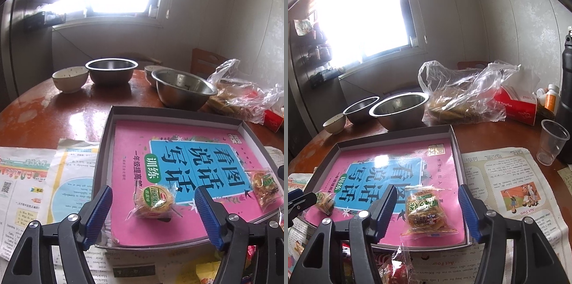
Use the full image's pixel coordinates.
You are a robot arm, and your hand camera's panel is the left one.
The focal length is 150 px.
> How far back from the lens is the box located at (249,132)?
About 27.3 cm
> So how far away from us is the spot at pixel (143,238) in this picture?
About 13.0 cm
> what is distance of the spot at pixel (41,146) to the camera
About 22.0 cm
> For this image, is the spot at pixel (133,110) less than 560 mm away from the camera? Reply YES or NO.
YES
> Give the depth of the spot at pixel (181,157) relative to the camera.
About 22.3 cm
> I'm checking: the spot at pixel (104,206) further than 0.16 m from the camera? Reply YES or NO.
NO
